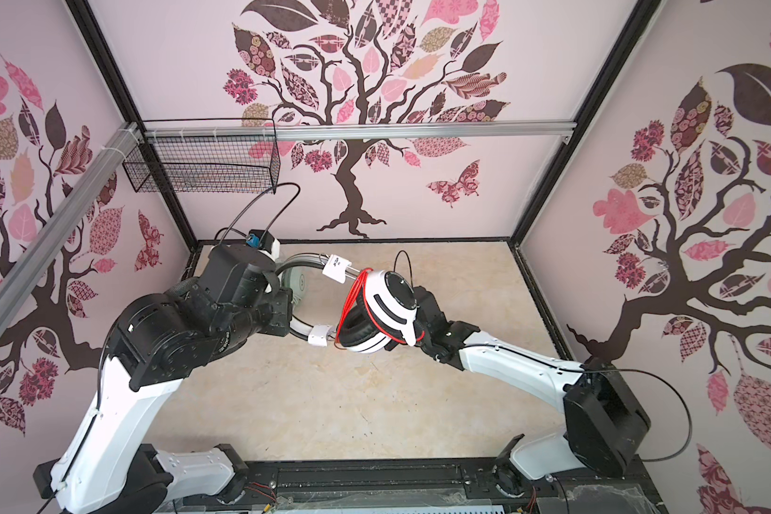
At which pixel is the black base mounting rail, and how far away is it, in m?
(308, 484), 0.769 m
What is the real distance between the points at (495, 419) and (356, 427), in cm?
34.9
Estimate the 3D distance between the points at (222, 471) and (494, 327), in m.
0.801
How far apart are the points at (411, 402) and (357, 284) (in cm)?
52.6
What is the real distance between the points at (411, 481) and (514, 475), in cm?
22.6
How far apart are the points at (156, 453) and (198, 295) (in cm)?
29.2
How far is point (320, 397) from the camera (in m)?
0.884
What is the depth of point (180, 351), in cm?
32.6
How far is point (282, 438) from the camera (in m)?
0.828
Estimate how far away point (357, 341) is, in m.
0.495
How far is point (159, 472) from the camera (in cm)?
45.8
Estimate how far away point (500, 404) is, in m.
0.859
